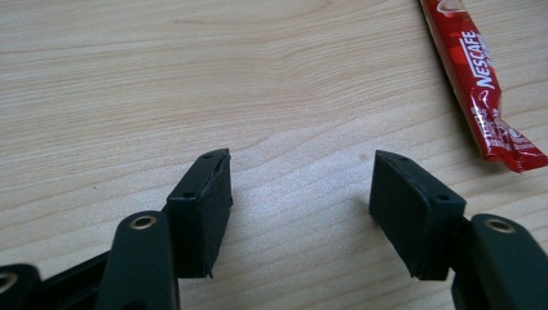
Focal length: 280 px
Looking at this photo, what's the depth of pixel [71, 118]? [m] 0.130 m
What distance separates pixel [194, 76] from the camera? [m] 0.144 m
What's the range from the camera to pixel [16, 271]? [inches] 2.1 in
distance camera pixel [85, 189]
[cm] 11.2 cm
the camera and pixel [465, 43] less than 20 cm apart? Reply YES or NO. YES
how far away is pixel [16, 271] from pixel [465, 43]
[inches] 7.1 in
